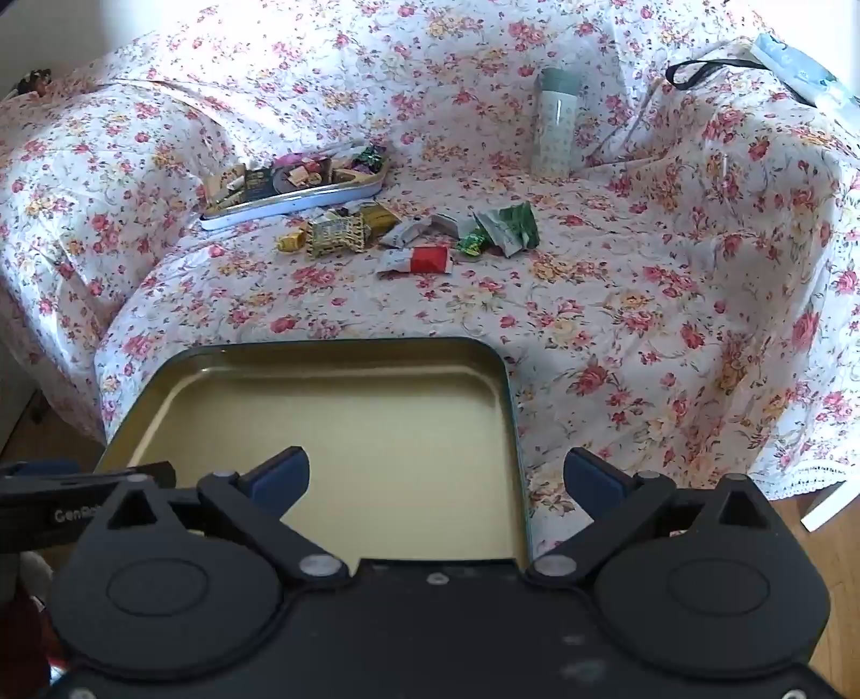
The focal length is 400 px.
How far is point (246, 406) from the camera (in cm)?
30.5
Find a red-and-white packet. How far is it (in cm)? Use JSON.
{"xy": [425, 258], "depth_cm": 39.2}
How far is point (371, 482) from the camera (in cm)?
25.5
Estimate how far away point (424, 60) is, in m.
0.499
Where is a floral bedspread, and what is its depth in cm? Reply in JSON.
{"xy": [679, 323], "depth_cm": 31.5}
